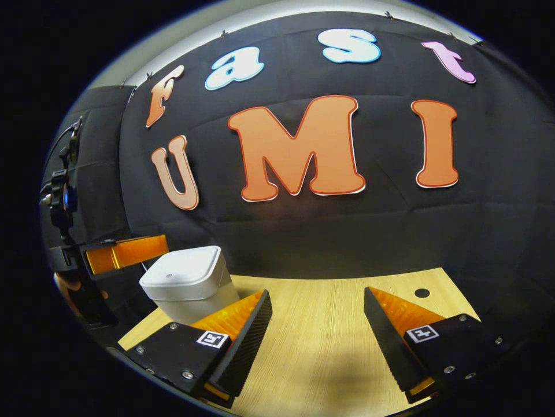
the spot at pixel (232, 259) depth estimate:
69.3 cm.
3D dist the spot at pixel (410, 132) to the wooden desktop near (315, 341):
68.2 cm.
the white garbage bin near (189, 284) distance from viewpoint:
33.0 cm.
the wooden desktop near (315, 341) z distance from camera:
36.2 cm.
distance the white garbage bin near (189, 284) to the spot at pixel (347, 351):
40.8 cm.
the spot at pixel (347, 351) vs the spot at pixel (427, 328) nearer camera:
The spot at pixel (427, 328).
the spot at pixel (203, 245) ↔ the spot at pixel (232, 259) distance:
14.2 cm.
